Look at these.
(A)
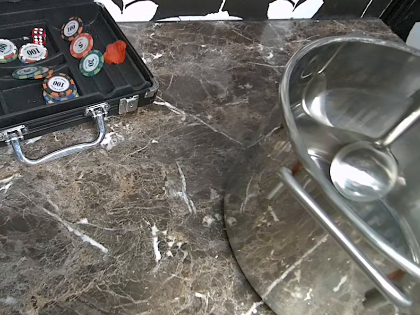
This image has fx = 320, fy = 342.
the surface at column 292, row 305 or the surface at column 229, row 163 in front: the surface at column 292, row 305
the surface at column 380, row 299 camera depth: 243 mm
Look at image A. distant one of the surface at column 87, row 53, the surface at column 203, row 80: the surface at column 203, row 80
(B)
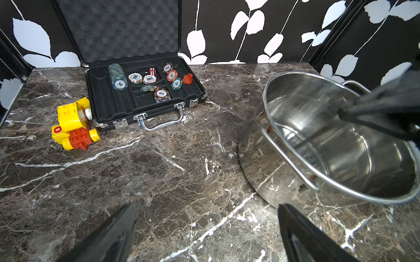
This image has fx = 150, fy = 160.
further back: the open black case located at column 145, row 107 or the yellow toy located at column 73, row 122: the open black case
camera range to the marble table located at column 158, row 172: 323 mm
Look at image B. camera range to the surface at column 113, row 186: 293 mm
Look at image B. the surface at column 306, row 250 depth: 70 mm
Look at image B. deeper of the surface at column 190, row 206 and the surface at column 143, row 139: the surface at column 143, row 139
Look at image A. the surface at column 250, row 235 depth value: 321 mm
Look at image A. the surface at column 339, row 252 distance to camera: 237 mm
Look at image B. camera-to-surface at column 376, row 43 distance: 582 mm
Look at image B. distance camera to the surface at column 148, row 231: 262 mm
